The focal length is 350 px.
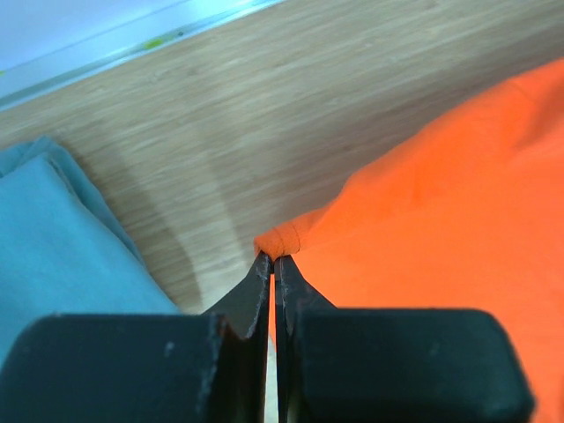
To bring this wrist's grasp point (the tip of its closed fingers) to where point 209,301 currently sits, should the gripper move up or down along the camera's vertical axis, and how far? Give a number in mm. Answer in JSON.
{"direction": "down", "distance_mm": 69}

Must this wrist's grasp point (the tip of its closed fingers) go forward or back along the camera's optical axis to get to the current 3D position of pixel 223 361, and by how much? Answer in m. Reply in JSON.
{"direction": "back", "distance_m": 0.114}

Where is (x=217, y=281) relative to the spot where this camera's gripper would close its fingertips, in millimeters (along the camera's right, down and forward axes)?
(-61, 49, 191)

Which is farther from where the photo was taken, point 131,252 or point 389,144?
point 389,144

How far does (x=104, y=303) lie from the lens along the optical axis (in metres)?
0.275

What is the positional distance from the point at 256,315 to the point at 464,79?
0.342 meters

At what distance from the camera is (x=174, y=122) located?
0.325 meters

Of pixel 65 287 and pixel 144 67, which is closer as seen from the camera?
pixel 65 287

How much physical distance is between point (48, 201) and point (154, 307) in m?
0.115

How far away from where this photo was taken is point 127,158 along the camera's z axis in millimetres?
327

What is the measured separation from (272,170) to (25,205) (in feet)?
0.661

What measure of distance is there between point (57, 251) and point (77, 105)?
0.472 feet

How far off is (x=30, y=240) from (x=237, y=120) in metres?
0.196

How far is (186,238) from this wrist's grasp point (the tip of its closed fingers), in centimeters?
20.7

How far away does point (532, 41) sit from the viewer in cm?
32.5

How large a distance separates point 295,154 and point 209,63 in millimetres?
117

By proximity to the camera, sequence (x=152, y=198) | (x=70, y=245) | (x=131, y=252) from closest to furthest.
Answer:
(x=70, y=245), (x=131, y=252), (x=152, y=198)

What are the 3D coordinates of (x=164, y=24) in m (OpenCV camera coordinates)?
(-0.115, -0.184, 0.334)

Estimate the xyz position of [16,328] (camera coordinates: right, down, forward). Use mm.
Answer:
(-203, 88, 261)

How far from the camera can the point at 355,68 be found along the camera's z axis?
1.064 ft

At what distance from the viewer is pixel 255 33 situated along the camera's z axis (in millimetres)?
320

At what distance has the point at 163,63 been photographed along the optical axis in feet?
1.051

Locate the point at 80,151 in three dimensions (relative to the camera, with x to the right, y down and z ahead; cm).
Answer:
(-19.2, -5.9, 32.6)

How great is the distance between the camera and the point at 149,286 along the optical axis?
28.1 centimetres

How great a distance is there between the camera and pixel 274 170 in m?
0.331

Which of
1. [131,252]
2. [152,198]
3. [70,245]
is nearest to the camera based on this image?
[70,245]
